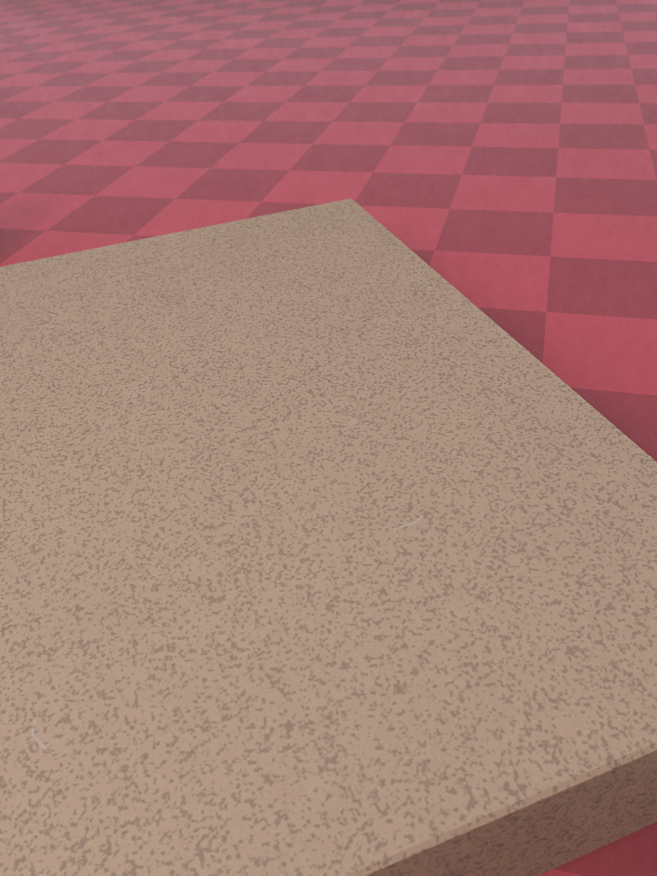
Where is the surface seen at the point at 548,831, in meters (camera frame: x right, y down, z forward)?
(0.036, 0.064, 0.119)

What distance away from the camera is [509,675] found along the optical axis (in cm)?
12.6

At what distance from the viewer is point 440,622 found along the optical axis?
13.6 centimetres

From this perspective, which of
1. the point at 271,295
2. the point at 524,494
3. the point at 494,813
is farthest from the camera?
the point at 271,295

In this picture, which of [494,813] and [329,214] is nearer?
[494,813]

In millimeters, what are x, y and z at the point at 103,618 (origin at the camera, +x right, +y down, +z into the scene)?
(-43, 35, 141)

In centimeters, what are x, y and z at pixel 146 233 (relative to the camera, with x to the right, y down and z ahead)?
(-9.4, -10.5, 37.7)

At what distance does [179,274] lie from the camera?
26.1cm

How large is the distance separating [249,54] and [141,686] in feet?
2.41

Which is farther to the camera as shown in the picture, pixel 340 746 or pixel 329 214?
pixel 329 214

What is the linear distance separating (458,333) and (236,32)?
765mm

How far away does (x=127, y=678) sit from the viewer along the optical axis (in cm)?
13.0

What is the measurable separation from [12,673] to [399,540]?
0.255ft

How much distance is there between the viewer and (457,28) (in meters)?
0.77

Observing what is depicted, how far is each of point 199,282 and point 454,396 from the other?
0.11m

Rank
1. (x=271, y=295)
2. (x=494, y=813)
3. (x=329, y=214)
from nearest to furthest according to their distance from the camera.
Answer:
1. (x=494, y=813)
2. (x=271, y=295)
3. (x=329, y=214)

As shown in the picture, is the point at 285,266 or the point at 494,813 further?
the point at 285,266

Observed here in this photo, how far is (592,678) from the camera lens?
124 mm

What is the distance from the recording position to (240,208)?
0.40 metres

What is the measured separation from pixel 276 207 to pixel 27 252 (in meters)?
0.13

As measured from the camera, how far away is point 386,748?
11.7 cm

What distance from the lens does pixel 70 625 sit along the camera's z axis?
0.14m

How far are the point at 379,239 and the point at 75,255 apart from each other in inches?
4.56
